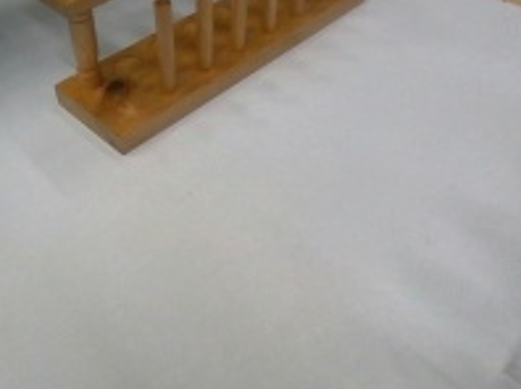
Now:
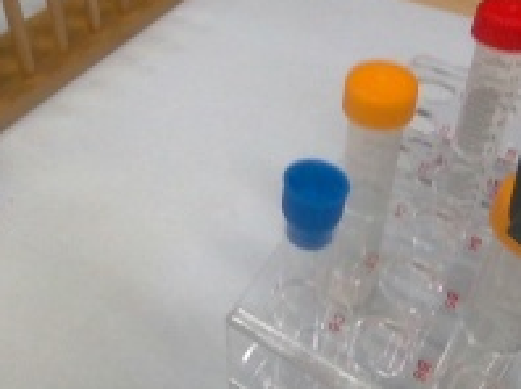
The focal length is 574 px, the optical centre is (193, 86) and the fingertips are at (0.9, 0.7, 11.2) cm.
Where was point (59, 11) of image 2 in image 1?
[242, 8]
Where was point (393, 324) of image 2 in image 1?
out of view
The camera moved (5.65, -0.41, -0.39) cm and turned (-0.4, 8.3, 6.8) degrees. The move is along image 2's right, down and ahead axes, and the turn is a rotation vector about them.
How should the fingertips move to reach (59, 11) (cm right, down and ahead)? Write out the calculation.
Same point in image 1: (242, 8)
Lens distortion: small
Corrected for the turn = (242, 8) rotated by (0.4, -8.3, -6.8) degrees = (149, 4)
Parallax in x = 149 - 59 = 90 px
Pixels from centre = 149 - 193 = -44 px
Depth = (focal length * move right - pixels from centre * move ahead) / parallax = (574 * 5.65 - (-44) * (-0.39)) / 90 = (3243.1 - 17.16) / 90 = 3225.94 / 90 = 35.8 cm
Right of the camera = (x - centre x) * depth / focal length = (59 - 193) * 35.8 / 574 = -8.4 cm
Down from the camera = (y - centre y) * depth / focal length = (11 - 86) * 35.8 / 574 = -4.7 cm
From the fingertips = (right, down, depth) - fingertips = (-8.4, -4.7, 35.8) - (0.9, 0.7, 11.2) = (-9.3, -5.4, 24.6) cm
If I closed now, would that point be between the fingertips? no
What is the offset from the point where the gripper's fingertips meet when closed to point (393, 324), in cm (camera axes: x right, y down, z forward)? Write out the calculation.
Same point in image 1: out of view, so can't triangulate
Depth by eye ~ 16.2 cm
Right of the camera = (x - centre x) * depth / focal length = (393 - 193) * 16.2 / 574 = 5.6 cm
Down from the camera = (y - centre y) * depth / focal length = (324 - 86) * 16.2 / 574 = 6.7 cm
From the fingertips = (right, down, depth) - fingertips = (5.6, 6.7, 16.2) - (0.9, 0.7, 11.2) = (4.7, 6.0, 5.0) cm
If I closed now, would that point be between the fingertips? no
